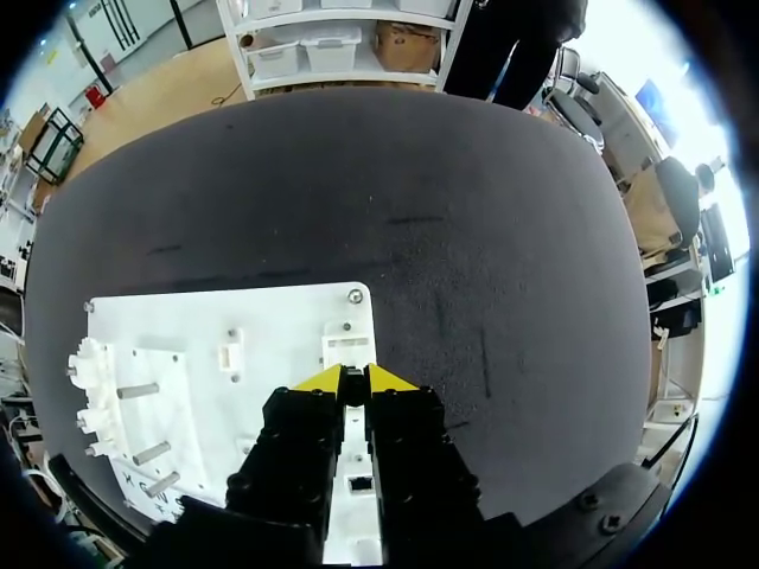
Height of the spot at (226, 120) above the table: 0 mm.
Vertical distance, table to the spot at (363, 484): 26 mm.
